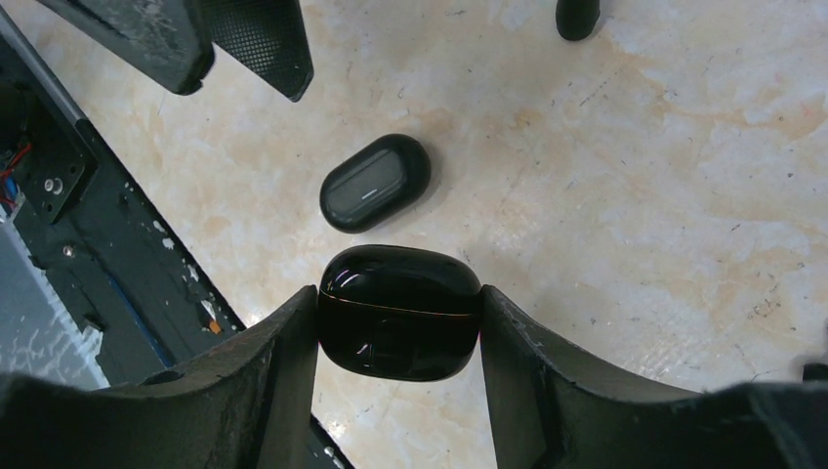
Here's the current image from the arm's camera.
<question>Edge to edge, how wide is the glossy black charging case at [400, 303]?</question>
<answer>Approximately 0.051 m.</answer>
